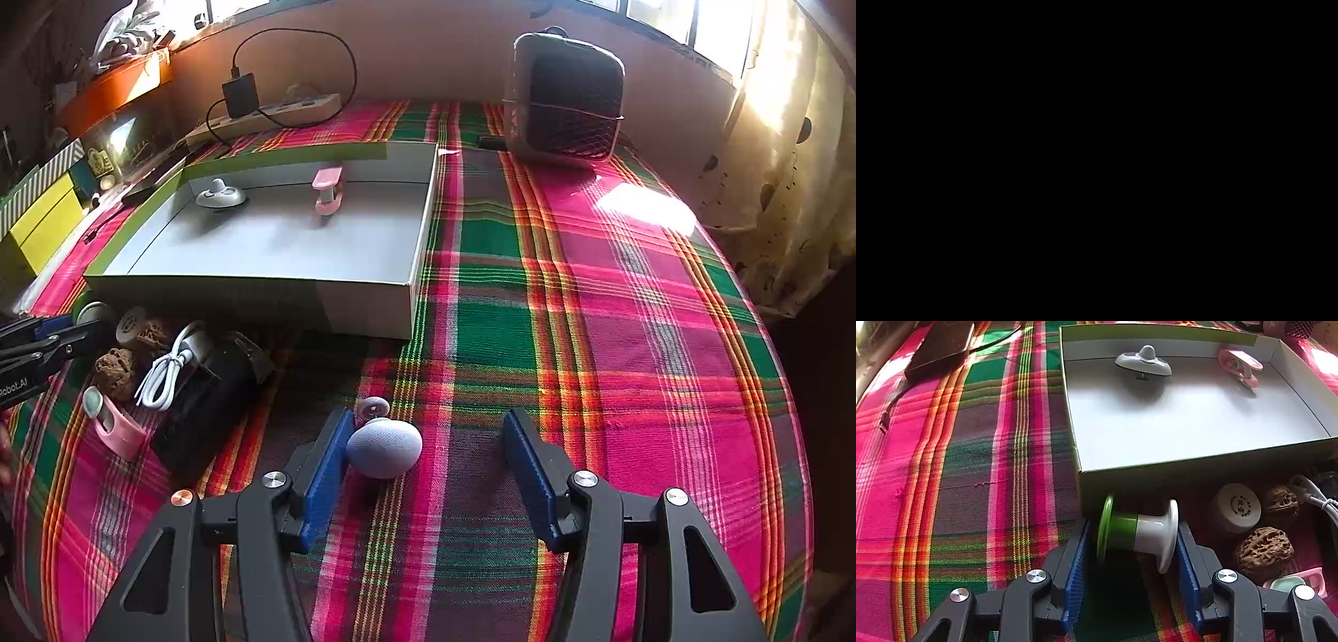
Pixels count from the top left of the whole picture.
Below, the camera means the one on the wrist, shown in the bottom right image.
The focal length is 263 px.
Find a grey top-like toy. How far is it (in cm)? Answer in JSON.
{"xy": [1143, 362], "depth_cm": 18.6}
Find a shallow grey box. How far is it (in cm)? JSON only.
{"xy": [1215, 464], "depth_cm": 12.6}
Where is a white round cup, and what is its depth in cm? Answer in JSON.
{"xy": [1236, 513], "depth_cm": 12.2}
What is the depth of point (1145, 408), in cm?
18.6
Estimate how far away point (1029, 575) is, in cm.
7.7
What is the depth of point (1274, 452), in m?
0.134
